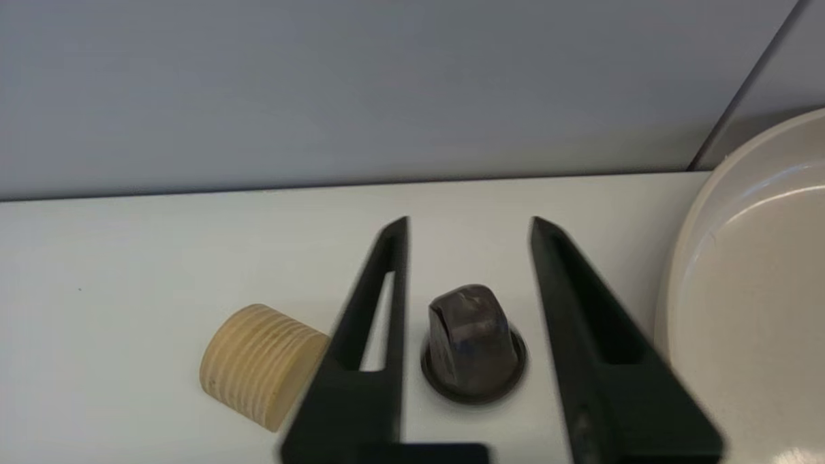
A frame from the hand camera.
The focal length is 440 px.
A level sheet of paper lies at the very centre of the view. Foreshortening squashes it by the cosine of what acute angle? 33°
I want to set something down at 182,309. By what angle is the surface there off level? 0°
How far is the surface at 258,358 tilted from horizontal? 11°
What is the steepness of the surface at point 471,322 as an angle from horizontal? 15°
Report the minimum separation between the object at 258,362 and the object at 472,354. 0.035 meters
